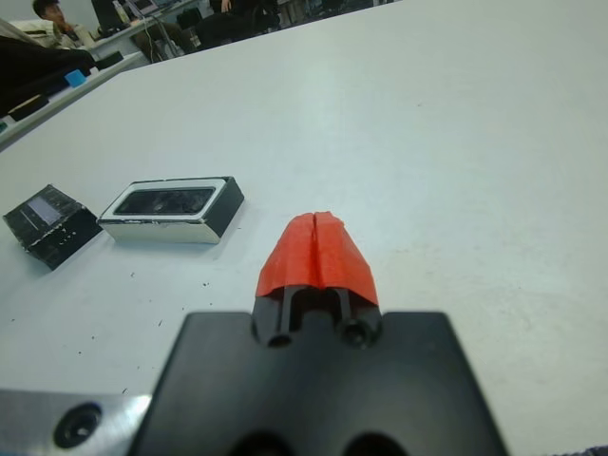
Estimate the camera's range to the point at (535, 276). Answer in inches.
Estimated at 5.1in.
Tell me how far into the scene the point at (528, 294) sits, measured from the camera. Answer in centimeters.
Estimated at 12.4cm.
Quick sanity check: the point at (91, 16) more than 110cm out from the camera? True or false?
True.
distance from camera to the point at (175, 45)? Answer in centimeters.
I'd estimate 231.5cm.
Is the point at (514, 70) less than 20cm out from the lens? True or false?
False.
